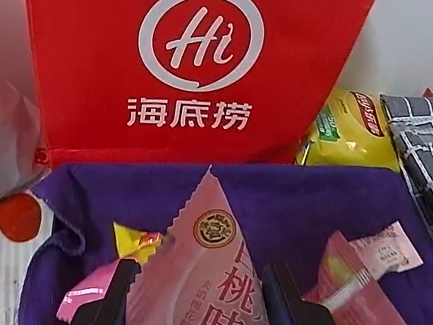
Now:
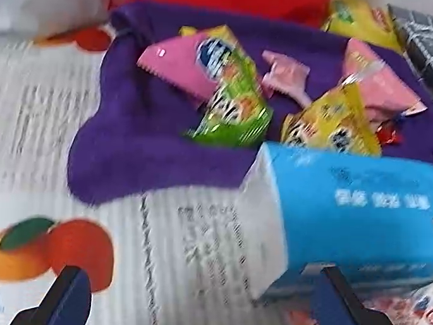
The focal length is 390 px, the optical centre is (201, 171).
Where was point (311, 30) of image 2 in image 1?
[286, 167]
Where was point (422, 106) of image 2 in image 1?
[418, 254]
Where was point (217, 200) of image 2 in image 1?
out of view
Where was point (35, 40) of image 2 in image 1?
out of view
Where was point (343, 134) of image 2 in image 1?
out of view
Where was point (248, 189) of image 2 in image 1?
out of view
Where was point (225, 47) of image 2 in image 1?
hidden
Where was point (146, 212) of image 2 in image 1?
out of view
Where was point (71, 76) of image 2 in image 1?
out of view
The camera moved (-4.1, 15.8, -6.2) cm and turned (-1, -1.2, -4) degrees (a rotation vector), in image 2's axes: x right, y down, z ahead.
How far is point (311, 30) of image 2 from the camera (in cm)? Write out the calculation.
Same point in image 1: (286, 167)
Lens distortion: too large to triangulate
Estimated depth ≈ 40.9 cm
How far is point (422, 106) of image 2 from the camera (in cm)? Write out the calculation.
Same point in image 1: (418, 254)
Lens distortion: too large to triangulate
Estimated depth ≈ 37.7 cm
